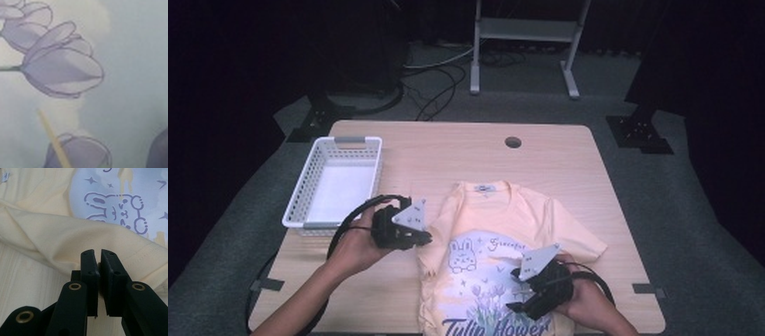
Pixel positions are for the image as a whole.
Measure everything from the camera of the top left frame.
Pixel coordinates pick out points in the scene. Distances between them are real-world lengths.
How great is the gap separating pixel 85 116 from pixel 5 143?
26mm

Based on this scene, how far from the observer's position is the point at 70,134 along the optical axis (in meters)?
0.115

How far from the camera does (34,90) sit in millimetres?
118

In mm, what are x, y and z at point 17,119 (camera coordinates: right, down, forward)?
(-21, 11, 114)

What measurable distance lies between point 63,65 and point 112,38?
0.020 m

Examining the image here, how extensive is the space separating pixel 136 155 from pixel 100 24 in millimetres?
46

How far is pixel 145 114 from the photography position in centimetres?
12.0

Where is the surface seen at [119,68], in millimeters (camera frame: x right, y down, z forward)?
(11, -5, 124)

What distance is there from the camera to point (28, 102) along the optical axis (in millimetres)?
117

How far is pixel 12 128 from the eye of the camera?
0.113 meters

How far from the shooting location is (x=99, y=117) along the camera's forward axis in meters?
0.118

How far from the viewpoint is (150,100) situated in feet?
0.398

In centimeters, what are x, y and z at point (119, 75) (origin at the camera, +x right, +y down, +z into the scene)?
(1.1, -0.3, 12.3)

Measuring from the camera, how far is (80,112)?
0.386 feet

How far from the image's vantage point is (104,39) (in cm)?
12.7
